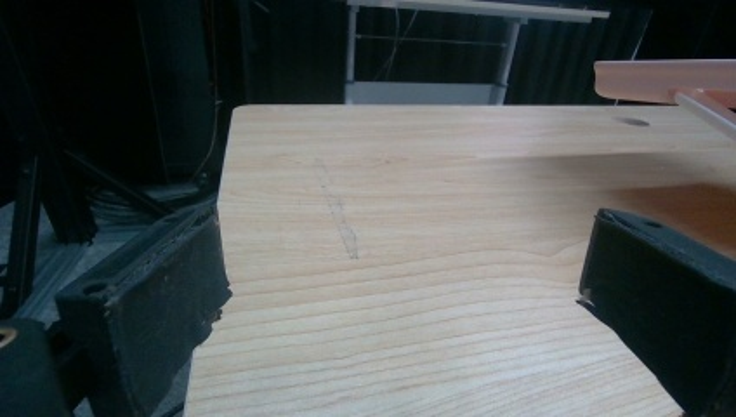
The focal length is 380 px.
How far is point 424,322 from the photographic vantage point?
0.592 ft

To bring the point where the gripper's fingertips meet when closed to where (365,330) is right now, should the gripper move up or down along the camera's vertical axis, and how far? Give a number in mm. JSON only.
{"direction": "down", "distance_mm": 49}

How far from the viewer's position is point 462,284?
0.675 ft

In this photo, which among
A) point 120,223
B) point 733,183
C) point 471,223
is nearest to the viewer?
point 471,223

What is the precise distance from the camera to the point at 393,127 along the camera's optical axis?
410 millimetres

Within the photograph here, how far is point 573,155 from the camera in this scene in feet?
1.238

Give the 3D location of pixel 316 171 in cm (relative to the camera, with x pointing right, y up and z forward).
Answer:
(-4.2, 3.1, 30.9)

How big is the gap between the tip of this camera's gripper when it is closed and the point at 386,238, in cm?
12.4

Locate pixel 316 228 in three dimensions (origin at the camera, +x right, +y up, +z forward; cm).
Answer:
(-3.3, -1.3, 24.2)

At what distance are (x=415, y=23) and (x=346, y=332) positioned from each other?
127.6 cm

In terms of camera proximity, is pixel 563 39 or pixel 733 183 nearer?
pixel 733 183

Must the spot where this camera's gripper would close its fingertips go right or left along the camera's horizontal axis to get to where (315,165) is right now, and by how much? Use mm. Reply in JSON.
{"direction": "left", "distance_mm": 54}

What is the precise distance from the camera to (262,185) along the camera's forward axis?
0.936ft

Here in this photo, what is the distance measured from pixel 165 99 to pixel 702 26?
1940 mm

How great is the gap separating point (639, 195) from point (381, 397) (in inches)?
11.40

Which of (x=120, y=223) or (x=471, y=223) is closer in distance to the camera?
(x=471, y=223)

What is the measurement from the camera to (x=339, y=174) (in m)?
0.306

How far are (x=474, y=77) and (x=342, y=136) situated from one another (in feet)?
3.781

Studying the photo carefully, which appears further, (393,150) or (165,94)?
(165,94)

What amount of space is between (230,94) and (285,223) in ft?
3.183

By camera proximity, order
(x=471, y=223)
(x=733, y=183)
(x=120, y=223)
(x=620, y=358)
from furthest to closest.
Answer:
(x=120, y=223), (x=733, y=183), (x=471, y=223), (x=620, y=358)

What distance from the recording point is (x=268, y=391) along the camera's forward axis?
5.70 inches

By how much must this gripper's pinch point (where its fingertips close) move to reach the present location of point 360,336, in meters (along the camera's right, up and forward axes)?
(-0.013, -0.050, 0.057)

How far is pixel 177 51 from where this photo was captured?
111.7cm

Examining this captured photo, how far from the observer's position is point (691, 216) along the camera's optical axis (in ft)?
0.947

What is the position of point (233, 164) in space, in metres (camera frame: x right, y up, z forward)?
(-0.111, 0.037, 0.311)

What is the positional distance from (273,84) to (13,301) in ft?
2.862
